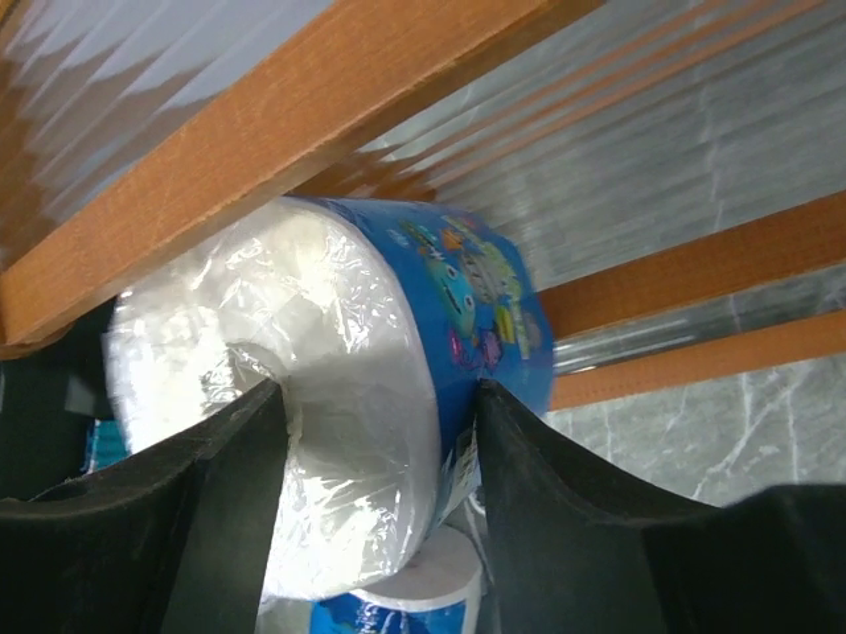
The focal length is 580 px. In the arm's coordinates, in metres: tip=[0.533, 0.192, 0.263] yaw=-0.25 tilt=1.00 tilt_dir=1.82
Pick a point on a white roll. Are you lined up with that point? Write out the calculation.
White roll: pixel (275, 304)
Spot straight below the gripper: (382, 386)
Gap right in the picture: about -0.012 m
Gap up in the picture: about 0.022 m
Picture right, in the arm's axes = (cos(yaw), sin(yaw)) = (cos(-0.25), sin(-0.25)) = (0.969, -0.247)
Picture up, in the arm's axes = (-sin(yaw), cos(yaw)) = (0.247, 0.969)
Move = gap right * picture right + gap up * picture up = -0.012 * (0.969, -0.247) + 0.022 * (0.247, 0.969) = (-0.006, 0.024) m
Goal = tip + move = (0.533, 0.192) + (-0.006, 0.024) = (0.527, 0.216) m
Distance to move = sqrt((-0.006)^2 + 0.024^2) = 0.025 m
Lined up (within 0.02 m)? 0.025 >= 0.02, so no
